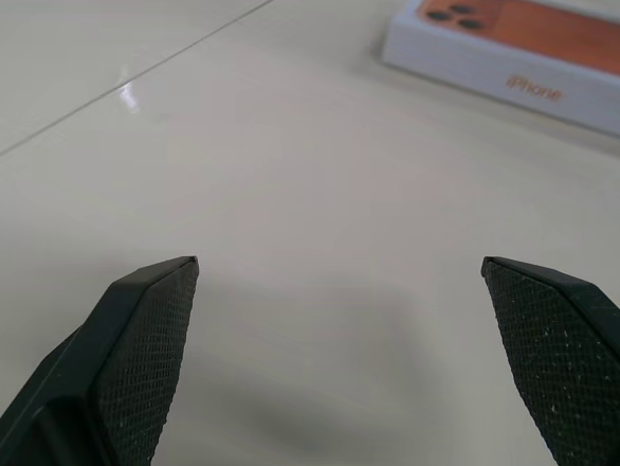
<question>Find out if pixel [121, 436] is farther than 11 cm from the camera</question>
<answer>no</answer>
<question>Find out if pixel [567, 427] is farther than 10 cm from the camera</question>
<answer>no</answer>
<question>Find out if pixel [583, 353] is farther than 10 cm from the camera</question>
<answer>no</answer>
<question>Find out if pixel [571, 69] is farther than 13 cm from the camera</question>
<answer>yes</answer>
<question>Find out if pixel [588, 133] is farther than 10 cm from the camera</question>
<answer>yes</answer>
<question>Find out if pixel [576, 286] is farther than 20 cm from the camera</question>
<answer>no</answer>
